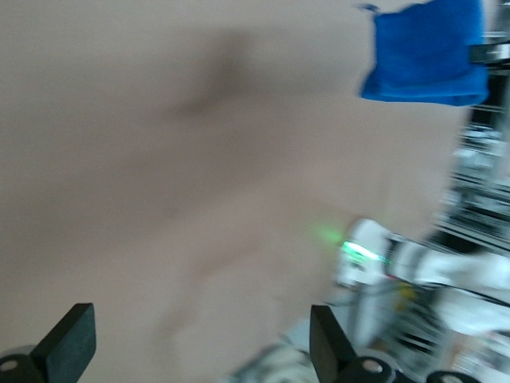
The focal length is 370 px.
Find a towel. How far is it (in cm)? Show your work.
Position in the image: (424, 41)
Edge pixels: (420, 4), (424, 101)
Apparent size = sqrt((424 - 420)^2 + (101 - 4)^2) = 97 px
Physical size ≈ 12.9 cm
Distance from the camera = focal length * physical size / apparent size = 370 * 12.9 / 97 = 49.2 cm
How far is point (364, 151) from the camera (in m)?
1.047
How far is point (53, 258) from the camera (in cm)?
55.9
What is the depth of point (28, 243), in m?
0.530
